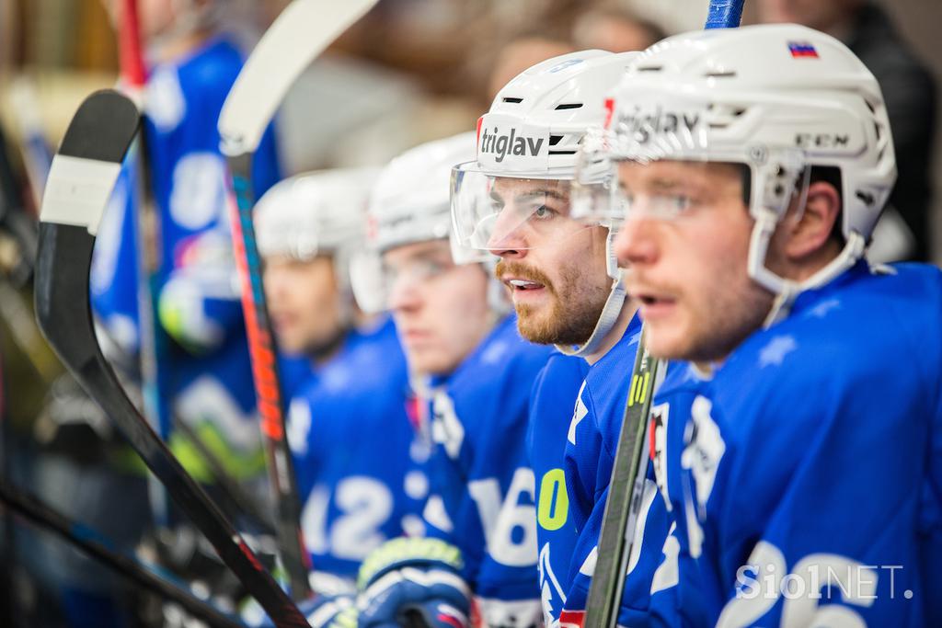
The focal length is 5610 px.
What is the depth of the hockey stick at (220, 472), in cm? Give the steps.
Endpoints: (172, 419), (274, 536)
Actual size ≈ 18.3 cm
Apparent size = √((274 − 172)² + (536 − 419)²) = 155 px
Distance = focal length × actual size / apparent size = 5610 × 18.3 / 155 = 662.3 cm
